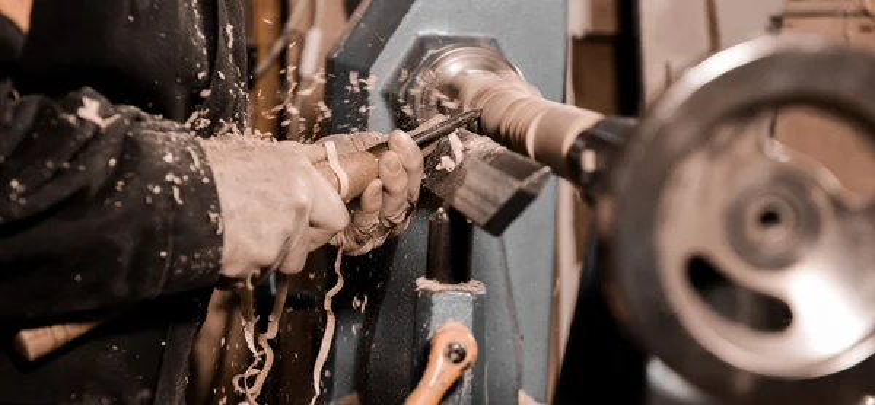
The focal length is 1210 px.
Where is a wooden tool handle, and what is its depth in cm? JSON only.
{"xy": [51, 337], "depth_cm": 102.8}
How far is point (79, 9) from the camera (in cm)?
107.6
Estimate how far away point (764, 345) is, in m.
0.814
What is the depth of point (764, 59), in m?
0.767
